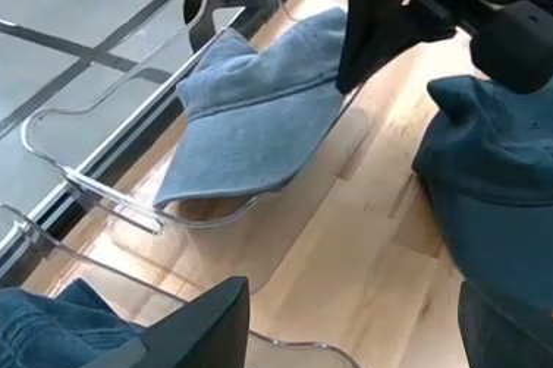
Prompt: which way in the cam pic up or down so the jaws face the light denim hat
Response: Up.

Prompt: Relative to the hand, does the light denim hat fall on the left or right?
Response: Left.

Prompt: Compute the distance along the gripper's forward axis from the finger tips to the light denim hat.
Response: 24.6 centimetres.

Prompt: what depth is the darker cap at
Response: 32.6 centimetres.

